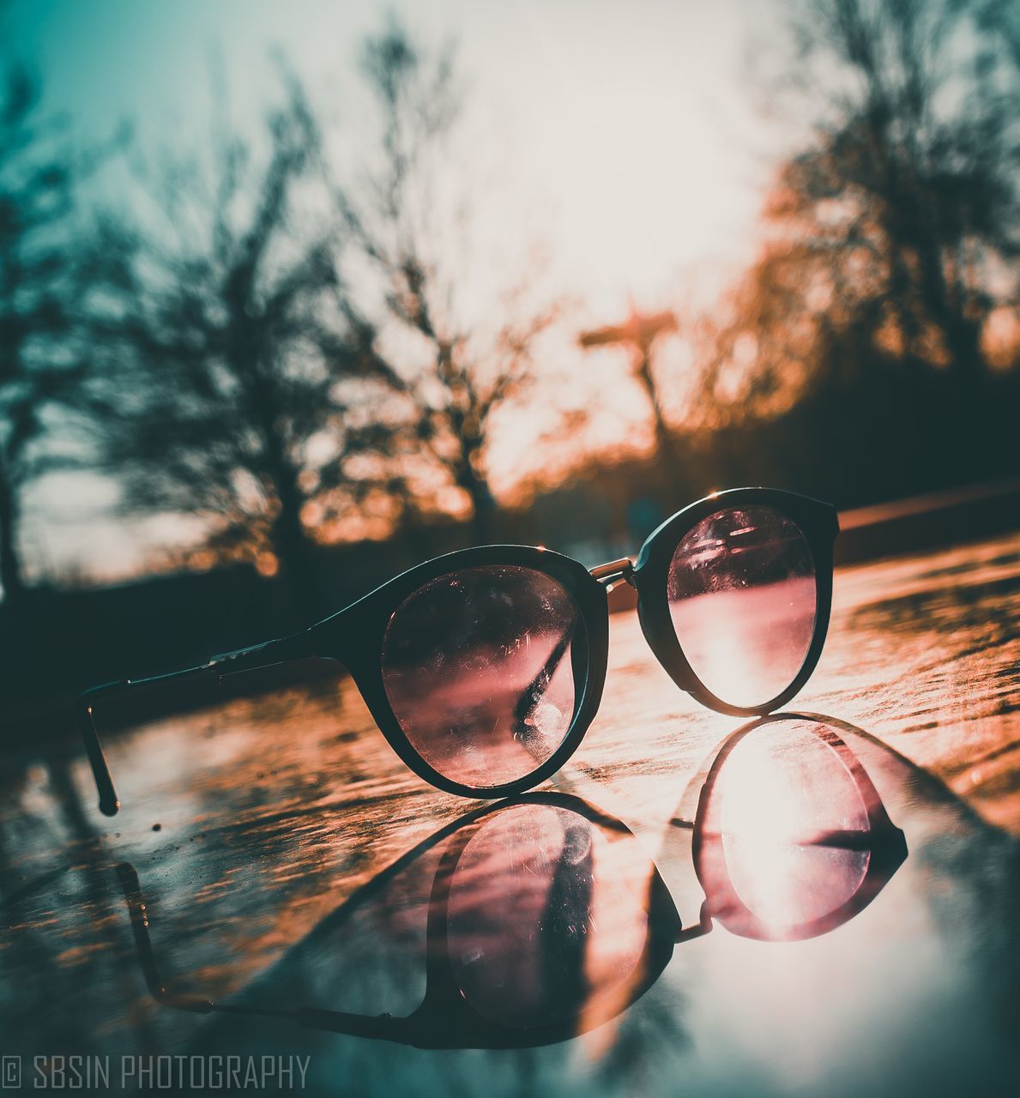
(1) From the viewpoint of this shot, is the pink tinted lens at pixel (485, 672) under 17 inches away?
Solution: yes
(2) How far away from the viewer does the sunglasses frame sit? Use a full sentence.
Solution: From where the picture was taken, the sunglasses frame is about 10.4 inches away.
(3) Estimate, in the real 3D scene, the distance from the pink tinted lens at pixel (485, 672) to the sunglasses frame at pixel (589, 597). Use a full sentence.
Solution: The pink tinted lens at pixel (485, 672) and the sunglasses frame at pixel (589, 597) are 1.1 inches apart.
